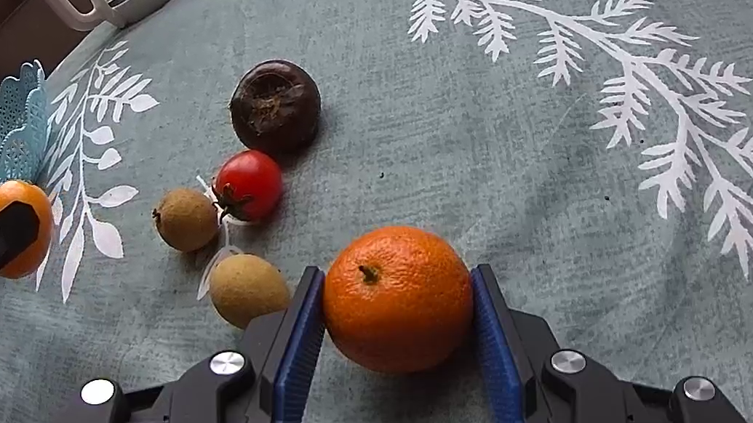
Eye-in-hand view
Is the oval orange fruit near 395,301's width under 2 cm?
No

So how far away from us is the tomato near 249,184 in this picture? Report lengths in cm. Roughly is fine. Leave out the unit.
16

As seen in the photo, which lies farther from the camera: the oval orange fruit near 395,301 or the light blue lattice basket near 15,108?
light blue lattice basket

